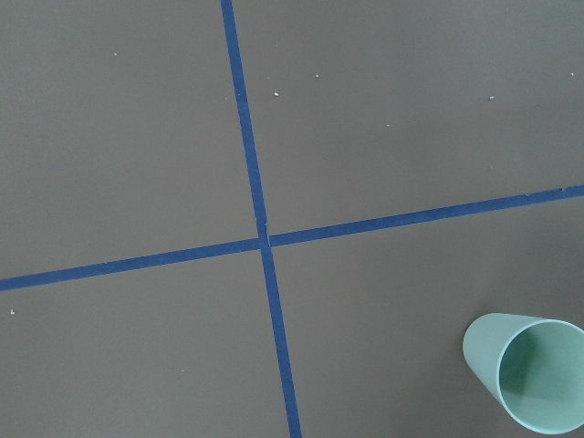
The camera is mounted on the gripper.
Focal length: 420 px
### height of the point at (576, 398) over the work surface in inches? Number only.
2.9

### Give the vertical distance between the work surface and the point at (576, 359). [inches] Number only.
2.6

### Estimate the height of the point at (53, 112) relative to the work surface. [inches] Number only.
0.0

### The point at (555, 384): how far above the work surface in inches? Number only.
2.1

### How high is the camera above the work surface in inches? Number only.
14.4

